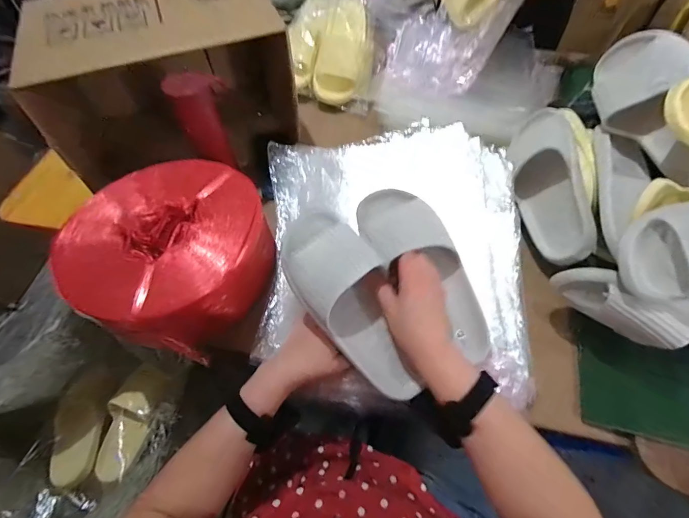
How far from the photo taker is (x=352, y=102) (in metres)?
0.831

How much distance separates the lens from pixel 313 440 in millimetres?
558

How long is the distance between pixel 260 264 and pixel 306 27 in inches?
23.68

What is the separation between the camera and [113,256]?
1.636 feet

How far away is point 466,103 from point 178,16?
22.47 inches

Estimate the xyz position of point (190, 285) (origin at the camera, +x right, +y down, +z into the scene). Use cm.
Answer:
(-20.2, 3.5, 46.7)

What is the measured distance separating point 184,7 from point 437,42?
0.553 metres

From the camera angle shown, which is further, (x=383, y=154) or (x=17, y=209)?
(x=17, y=209)

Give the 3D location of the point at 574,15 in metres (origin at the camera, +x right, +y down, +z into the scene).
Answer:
(1.301, -1.373, 2.012)

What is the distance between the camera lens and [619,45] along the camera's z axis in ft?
1.954

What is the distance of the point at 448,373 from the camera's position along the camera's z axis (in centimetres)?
38.0

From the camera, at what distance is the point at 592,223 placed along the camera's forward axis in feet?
1.741

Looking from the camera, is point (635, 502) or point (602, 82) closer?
point (602, 82)

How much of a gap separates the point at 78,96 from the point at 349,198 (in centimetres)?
47.9

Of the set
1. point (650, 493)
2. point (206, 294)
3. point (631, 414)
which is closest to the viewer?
point (206, 294)

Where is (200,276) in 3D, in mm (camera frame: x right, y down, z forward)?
(-191, 24, 475)

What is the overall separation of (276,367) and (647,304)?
45.9 cm

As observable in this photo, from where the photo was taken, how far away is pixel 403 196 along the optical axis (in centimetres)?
48.4

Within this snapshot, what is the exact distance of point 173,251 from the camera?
0.496 meters

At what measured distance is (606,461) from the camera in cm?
105.6

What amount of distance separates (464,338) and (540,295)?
0.234 metres

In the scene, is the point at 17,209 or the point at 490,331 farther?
the point at 17,209

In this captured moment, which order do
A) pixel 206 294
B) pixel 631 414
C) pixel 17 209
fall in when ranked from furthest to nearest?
pixel 17 209, pixel 631 414, pixel 206 294
